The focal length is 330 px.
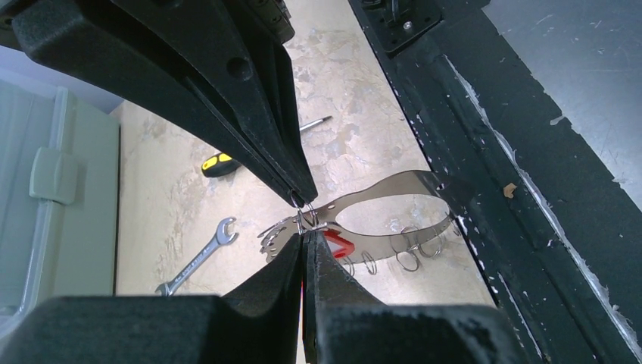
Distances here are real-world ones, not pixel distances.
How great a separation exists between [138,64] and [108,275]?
550 mm

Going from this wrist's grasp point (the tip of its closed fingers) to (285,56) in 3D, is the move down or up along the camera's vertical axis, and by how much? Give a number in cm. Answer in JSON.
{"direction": "up", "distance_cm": 9.0}

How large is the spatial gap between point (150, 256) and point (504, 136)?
50.4 cm

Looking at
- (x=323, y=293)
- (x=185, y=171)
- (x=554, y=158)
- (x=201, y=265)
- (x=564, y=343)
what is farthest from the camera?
(x=185, y=171)

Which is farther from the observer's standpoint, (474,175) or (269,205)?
(269,205)

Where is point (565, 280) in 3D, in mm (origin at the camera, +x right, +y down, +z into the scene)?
(172, 69, 232)

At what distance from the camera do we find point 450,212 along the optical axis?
29.0cm

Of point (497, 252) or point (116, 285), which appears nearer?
point (497, 252)

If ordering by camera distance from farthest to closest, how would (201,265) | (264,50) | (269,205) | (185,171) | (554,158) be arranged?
1. (185,171)
2. (201,265)
3. (269,205)
4. (554,158)
5. (264,50)

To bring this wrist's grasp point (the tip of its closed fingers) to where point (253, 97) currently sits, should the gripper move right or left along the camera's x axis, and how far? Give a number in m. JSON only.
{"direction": "left", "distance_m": 0.019}

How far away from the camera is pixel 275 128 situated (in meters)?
0.133

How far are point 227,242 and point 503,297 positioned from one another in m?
0.313

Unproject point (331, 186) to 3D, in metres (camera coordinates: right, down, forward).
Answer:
(0.006, 0.002, 0.365)

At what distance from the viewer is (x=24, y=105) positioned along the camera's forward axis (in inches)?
21.26

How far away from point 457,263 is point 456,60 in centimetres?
19.9

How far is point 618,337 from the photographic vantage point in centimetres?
20.9

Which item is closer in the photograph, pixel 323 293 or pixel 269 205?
pixel 323 293

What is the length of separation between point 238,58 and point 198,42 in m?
0.015

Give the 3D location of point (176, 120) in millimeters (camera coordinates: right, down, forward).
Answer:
(-56, -24, 120)

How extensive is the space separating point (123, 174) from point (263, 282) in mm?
648

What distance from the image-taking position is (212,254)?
1.412 feet

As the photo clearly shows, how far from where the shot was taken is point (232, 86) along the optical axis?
115 mm

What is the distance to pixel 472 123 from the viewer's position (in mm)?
300

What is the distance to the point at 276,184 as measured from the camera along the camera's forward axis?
0.501ft

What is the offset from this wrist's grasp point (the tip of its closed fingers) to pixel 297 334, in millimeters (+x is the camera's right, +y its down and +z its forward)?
(0, 20, -52)

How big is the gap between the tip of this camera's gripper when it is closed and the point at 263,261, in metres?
0.251

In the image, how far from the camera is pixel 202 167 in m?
0.451
